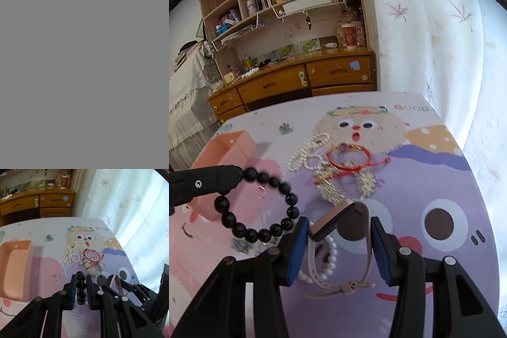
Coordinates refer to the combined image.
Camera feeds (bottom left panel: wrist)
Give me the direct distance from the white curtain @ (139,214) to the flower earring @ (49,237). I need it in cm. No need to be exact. Around 38 centimetres, point to point.
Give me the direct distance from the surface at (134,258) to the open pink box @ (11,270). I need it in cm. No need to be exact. Around 48 centimetres, point to point.
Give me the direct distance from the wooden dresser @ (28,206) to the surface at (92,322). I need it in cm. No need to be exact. Around 95 centimetres, point to point.
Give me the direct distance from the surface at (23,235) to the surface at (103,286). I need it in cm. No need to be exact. Around 34 centimetres, point to point.
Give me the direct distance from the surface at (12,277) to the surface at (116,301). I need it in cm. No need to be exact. Around 26 centimetres, point to point.
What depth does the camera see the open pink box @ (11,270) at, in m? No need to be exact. 0.17 metres or so.
